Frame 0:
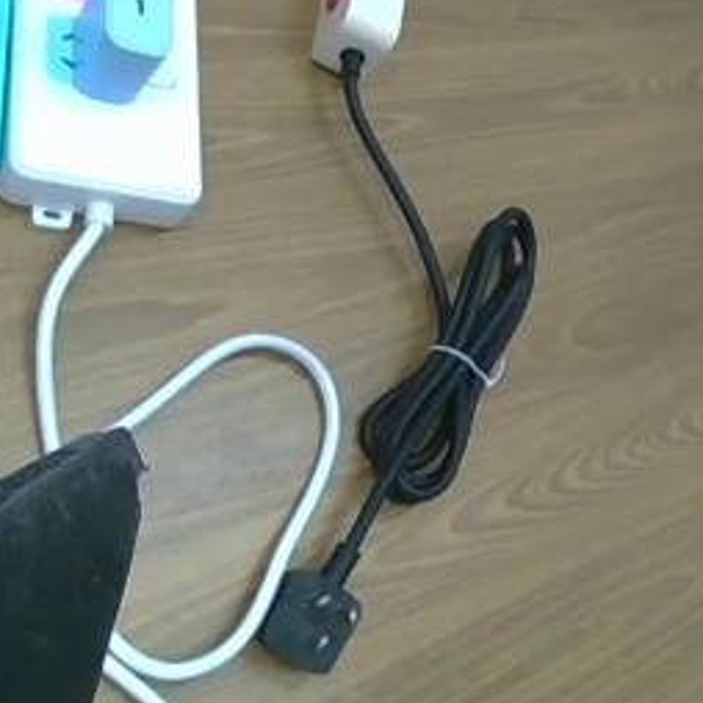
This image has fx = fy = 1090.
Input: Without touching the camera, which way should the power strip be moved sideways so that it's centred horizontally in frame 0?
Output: right
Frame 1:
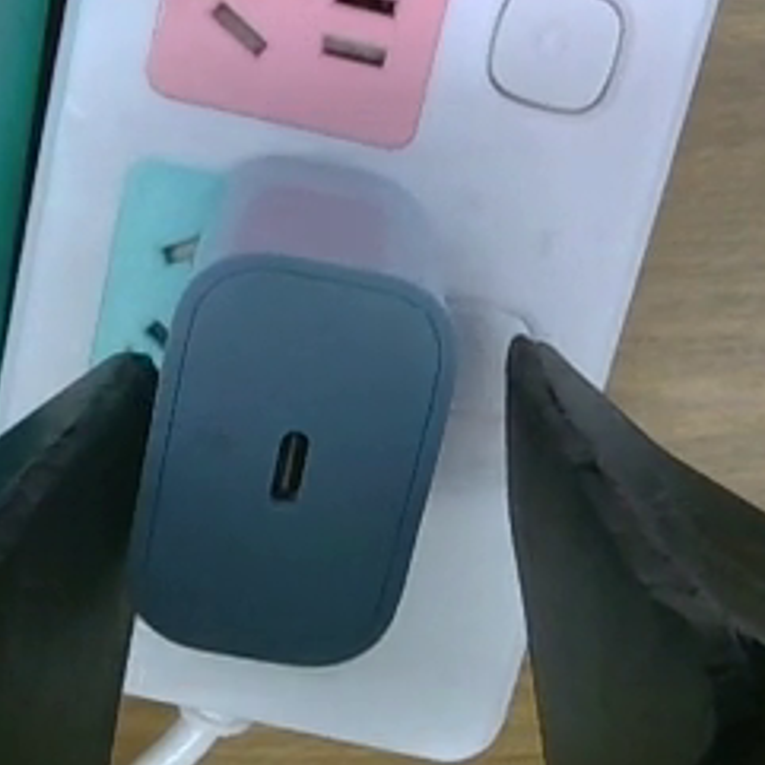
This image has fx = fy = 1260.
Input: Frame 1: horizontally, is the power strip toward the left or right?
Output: right
